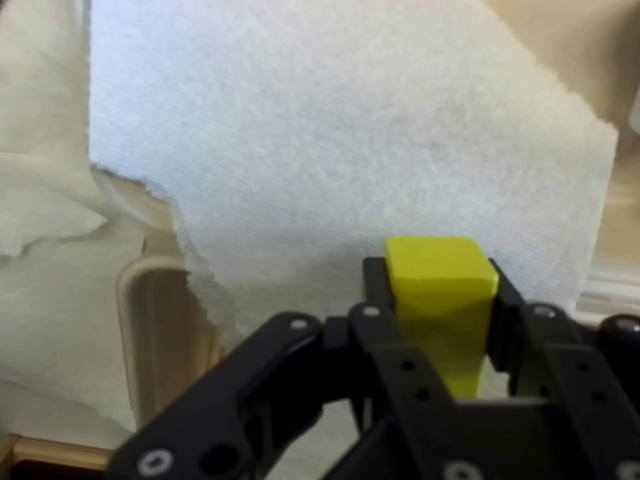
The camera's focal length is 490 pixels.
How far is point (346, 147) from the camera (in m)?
0.174
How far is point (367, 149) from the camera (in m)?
0.174
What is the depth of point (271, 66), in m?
0.165
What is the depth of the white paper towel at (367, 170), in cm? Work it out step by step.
Real span ≈ 17.8 cm
Edge pixels: (101, 170), (611, 170)
Span in the image = 611 − 101 = 510 px
Distance from the camera = focal length × real span ÷ span in the image = 490 × 17.8 ÷ 510 = 17.1 cm
